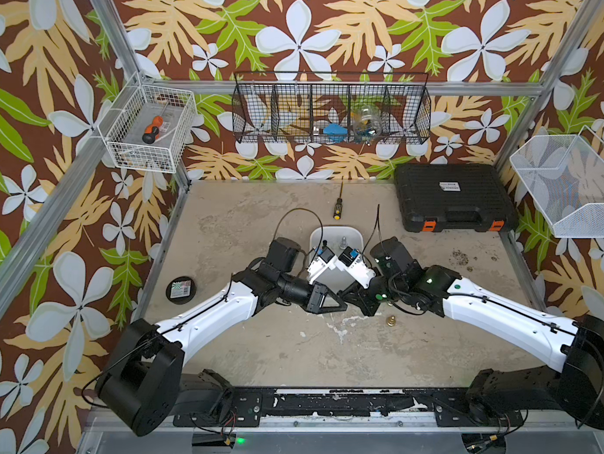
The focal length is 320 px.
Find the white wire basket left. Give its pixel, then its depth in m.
(142, 99), 0.926 m
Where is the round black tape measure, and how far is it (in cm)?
(181, 290), 93.0 cm
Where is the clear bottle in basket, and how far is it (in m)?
(370, 114), 0.935 m
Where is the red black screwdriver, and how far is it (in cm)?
(151, 133), 80.6 cm
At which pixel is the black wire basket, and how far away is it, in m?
(283, 107), 0.997 m
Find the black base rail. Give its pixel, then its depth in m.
(449, 407), 0.759 m
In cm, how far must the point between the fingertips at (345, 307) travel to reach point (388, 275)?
16.3
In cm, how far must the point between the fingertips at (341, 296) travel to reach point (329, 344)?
17.0
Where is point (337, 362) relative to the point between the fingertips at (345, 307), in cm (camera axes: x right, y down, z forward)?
-1.5, 16.8, 8.7
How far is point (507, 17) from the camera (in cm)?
82.1
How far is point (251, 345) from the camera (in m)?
0.854
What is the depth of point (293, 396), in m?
0.784
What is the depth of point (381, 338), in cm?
86.7
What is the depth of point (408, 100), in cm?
97.2
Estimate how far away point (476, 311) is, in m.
0.513
